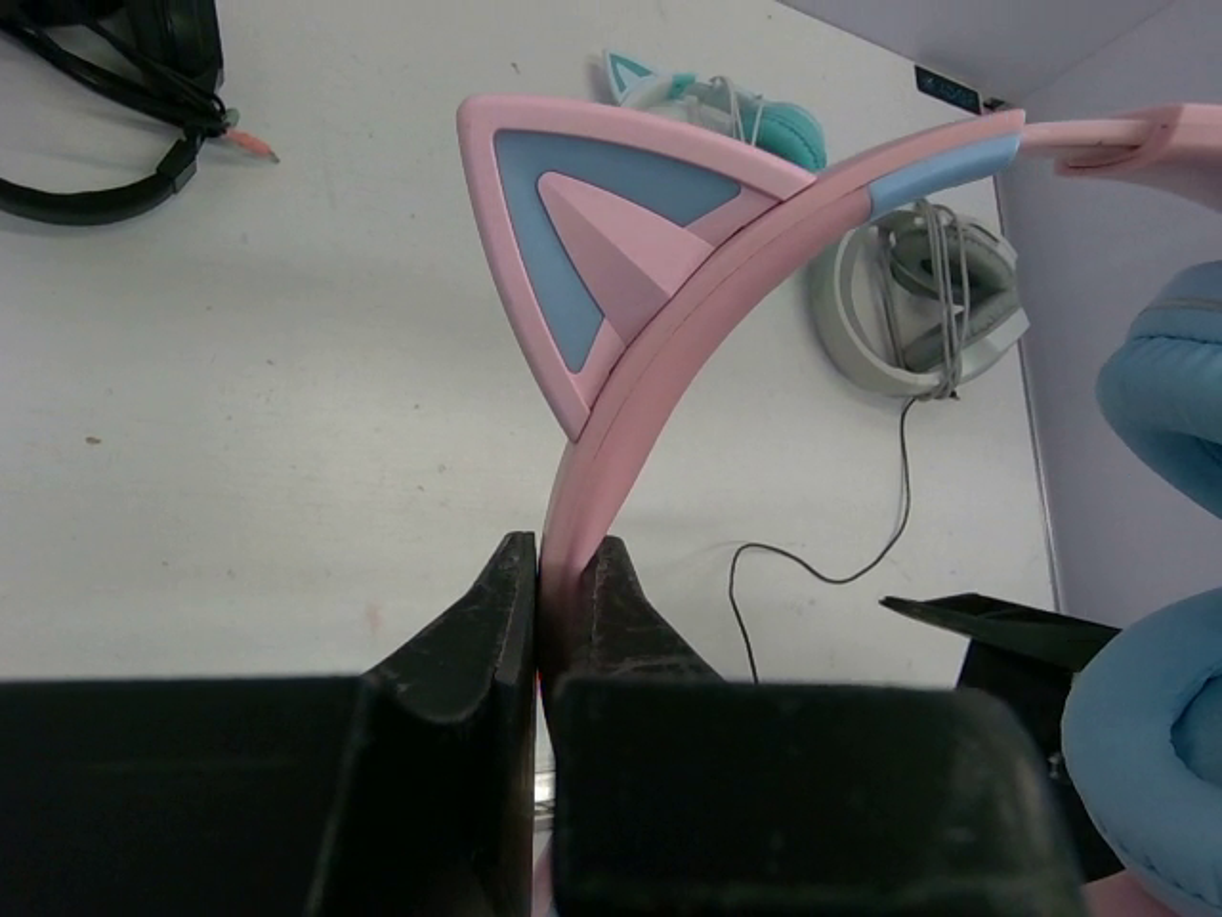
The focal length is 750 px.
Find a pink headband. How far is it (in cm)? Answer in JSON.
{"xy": [673, 287], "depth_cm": 11.2}
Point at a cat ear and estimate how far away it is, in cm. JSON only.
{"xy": [625, 71], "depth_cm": 60.9}
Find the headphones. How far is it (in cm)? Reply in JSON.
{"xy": [919, 253], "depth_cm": 69.3}
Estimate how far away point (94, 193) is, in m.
0.412
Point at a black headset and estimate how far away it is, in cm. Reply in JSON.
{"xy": [172, 48], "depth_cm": 41.8}
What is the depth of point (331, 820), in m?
0.040
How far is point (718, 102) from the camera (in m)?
0.642
